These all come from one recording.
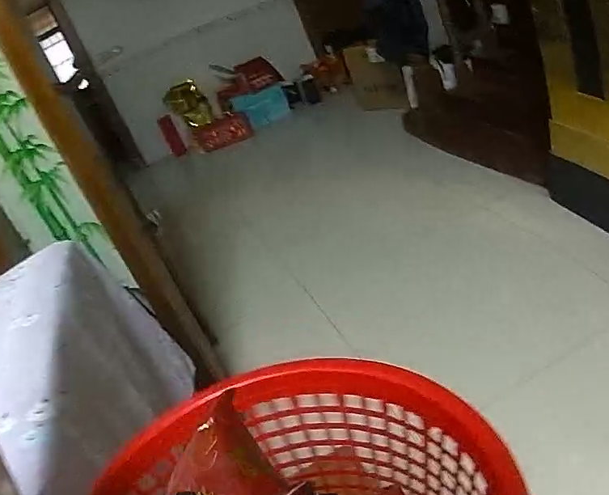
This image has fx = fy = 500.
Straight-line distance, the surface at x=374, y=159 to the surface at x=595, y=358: 5.8 feet.
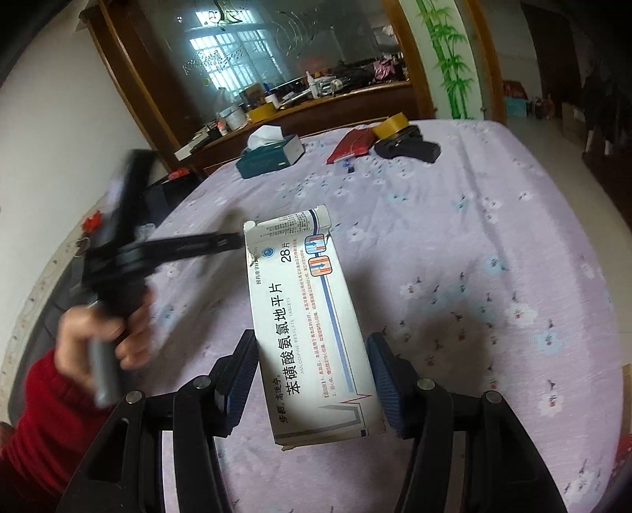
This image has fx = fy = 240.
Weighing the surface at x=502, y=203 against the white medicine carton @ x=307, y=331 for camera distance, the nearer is the white medicine carton @ x=307, y=331.
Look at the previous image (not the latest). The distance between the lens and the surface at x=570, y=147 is 5.3 feet.
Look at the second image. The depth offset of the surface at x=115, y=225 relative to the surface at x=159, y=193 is -3.0 feet.
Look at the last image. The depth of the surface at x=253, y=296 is 0.4 feet.
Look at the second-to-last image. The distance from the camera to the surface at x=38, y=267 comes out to 2.2 feet.
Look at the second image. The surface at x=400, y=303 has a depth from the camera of 0.6 feet.
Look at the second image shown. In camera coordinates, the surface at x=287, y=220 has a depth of 0.4 feet.
